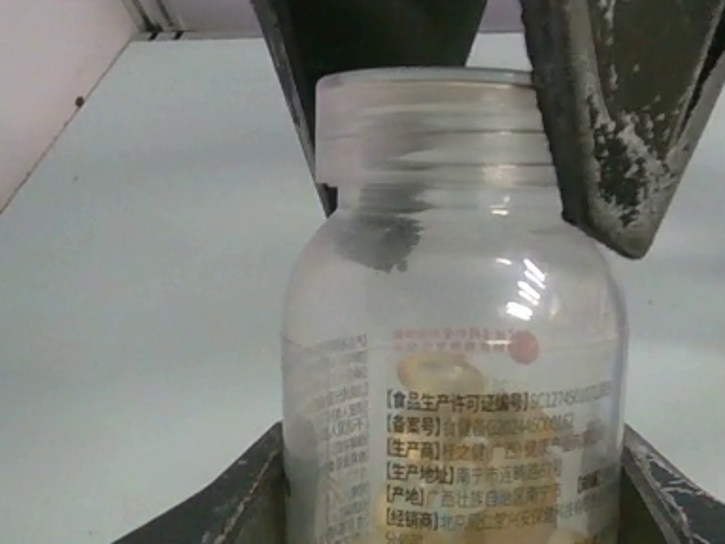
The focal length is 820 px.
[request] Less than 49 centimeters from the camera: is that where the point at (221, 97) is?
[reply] no
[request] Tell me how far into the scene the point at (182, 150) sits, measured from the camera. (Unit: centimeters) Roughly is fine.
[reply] around 71 centimeters
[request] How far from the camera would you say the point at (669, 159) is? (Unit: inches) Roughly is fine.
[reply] around 4 inches
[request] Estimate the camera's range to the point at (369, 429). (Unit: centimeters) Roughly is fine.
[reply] around 10 centimeters
